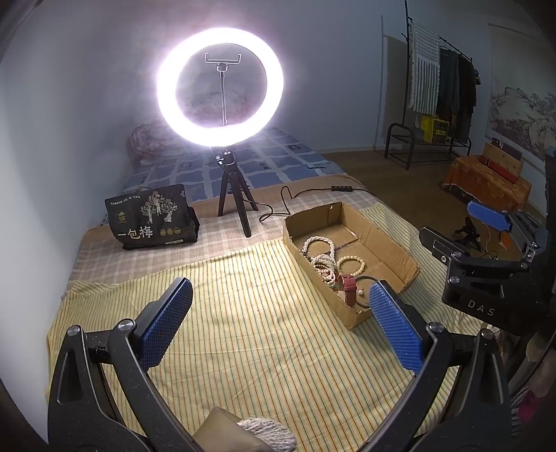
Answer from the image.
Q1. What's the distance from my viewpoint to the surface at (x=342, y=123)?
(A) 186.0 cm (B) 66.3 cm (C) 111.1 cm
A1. A

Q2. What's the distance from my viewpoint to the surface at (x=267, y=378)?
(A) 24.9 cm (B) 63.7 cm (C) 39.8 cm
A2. A

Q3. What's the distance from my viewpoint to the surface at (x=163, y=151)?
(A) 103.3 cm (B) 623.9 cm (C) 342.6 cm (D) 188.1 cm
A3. A

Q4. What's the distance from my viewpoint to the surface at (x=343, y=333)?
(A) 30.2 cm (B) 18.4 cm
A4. A

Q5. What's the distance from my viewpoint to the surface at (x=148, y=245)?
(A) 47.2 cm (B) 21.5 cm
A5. A

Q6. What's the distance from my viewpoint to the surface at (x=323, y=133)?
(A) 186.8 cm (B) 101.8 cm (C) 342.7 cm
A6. A

